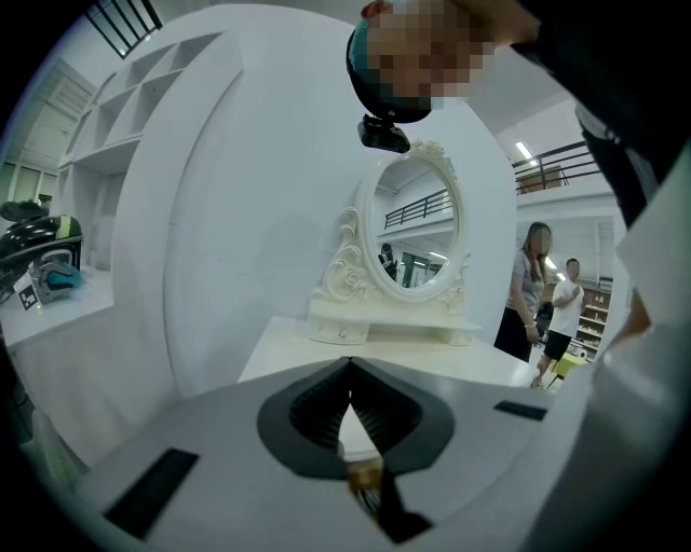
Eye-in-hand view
Query: For the surface at 431,203 and the surface at 254,267, which is farther from the camera?
Result: the surface at 431,203
Query: Between the surface at 431,203 and the surface at 254,267, what's the distance? Report lengths in metres.
Result: ~0.788 m
Query: Measure the surface at 220,345 to the surface at 326,244, straight line. Report lengths in metres.
Result: ~0.584 m
Query: What is the direct line distance between the surface at 297,344 and the surface at 474,271? Report lengths in metres.
Result: ~0.893 m
Query: How far does the surface at 326,244 lie from the point of view of this shot? Report lengths in metres.
Result: ~0.571 m
Query: Okay, how far behind the surface at 297,344 does the surface at 325,196 sit? Report lengths in metres.
Result: ~0.136 m
